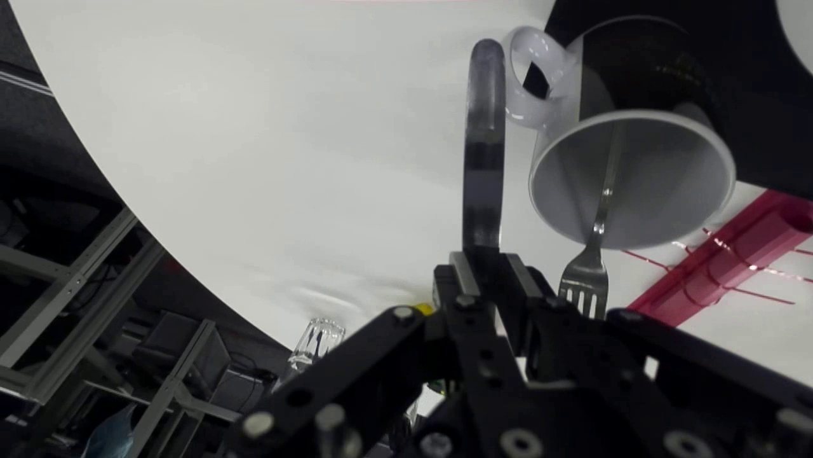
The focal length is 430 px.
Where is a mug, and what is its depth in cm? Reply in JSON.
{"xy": [631, 94], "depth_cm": 19.4}
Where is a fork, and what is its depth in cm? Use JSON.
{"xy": [582, 285], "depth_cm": 24.1}
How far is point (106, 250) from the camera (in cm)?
183.8
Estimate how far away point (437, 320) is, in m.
0.13
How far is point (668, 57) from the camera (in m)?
0.21
